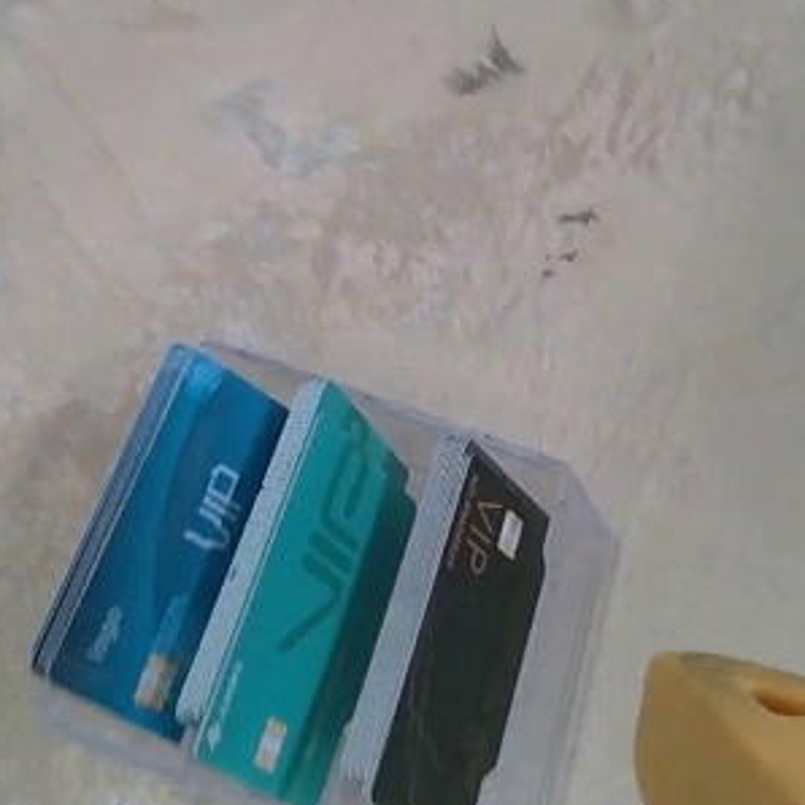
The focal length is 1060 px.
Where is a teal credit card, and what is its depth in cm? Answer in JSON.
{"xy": [282, 657], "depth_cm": 24.8}
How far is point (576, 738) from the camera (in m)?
0.275
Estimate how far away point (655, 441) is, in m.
0.314
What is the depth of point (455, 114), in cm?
38.7
